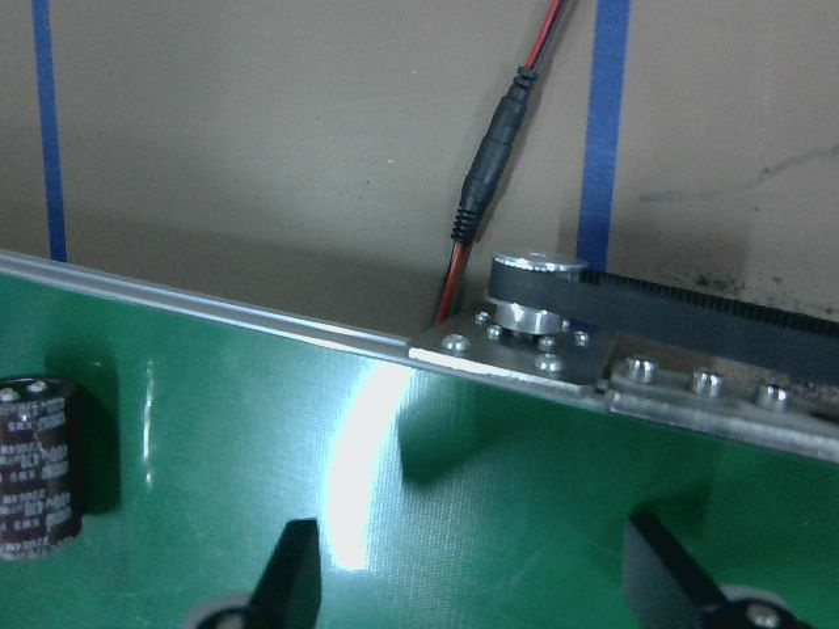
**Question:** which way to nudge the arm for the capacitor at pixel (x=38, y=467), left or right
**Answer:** Left.

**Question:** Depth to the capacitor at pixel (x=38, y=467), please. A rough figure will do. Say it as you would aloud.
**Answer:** One hundred eighty-six millimetres.

